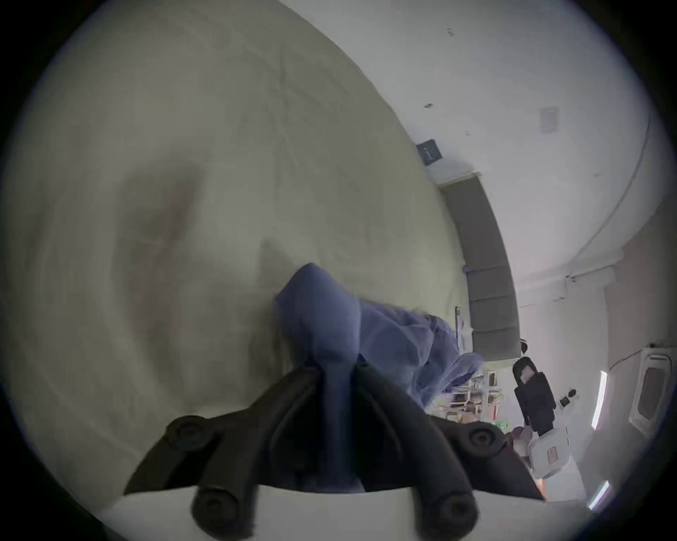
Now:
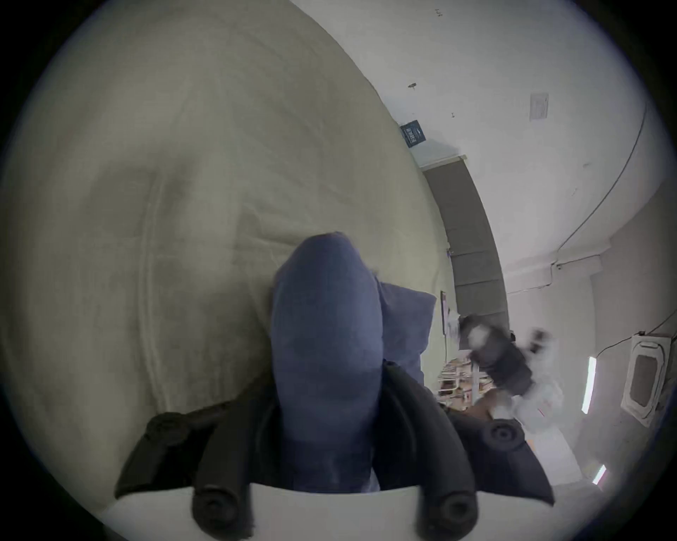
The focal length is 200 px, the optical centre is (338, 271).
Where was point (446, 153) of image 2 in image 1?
[461, 170]
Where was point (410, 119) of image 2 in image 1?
[427, 138]
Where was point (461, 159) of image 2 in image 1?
[476, 175]
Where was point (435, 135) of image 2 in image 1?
[451, 152]
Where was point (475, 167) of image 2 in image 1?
[489, 183]
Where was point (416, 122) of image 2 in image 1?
[432, 140]
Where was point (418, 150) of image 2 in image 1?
[434, 168]
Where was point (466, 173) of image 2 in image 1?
[480, 189]
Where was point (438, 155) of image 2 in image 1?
[454, 172]
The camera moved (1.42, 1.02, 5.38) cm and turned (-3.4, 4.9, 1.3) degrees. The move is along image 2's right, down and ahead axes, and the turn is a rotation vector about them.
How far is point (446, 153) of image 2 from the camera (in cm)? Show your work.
Same point in image 1: (461, 170)
Lens distortion: too large to triangulate
Estimated depth ≈ 105.8 cm
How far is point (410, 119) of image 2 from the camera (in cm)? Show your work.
Same point in image 1: (427, 138)
Lens distortion: too large to triangulate
Estimated depth ≈ 85.0 cm
